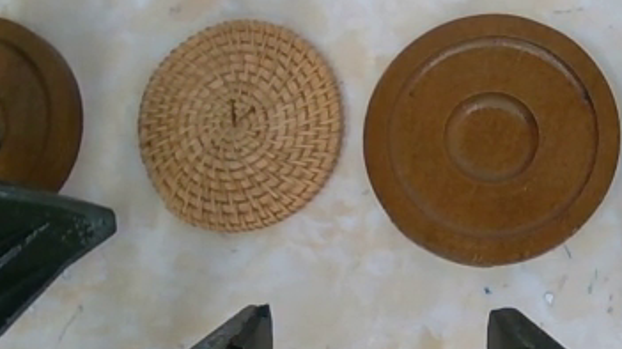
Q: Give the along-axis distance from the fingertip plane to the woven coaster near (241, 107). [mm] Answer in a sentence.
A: The remaining forward travel before the fingers are even with the woven coaster near (241, 107) is 167 mm.
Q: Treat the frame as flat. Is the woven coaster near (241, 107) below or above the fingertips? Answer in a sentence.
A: The woven coaster near (241, 107) appears above the fingertips in the frame.
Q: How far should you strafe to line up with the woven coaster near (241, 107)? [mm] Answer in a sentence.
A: The lateral move that lines the hand up with the woven coaster near (241, 107) is 67 mm left.
